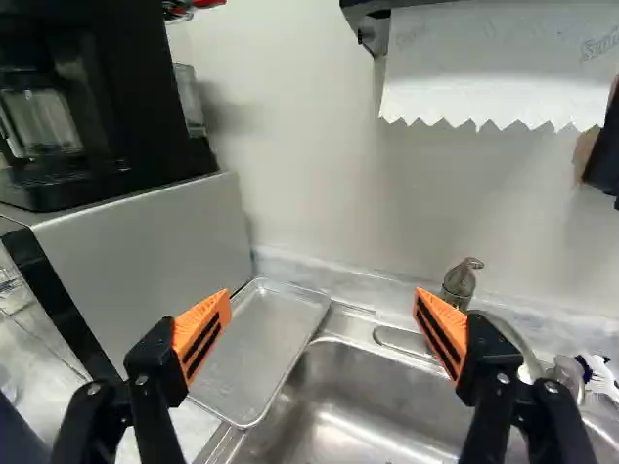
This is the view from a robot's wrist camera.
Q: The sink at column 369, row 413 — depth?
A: 48.7 centimeters.
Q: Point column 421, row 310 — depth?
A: 16.0 centimeters.
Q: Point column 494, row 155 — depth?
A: 38.0 centimeters.
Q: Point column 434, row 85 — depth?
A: 23.1 centimeters.
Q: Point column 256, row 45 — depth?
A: 47.9 centimeters.
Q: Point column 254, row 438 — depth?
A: 35.2 centimeters.
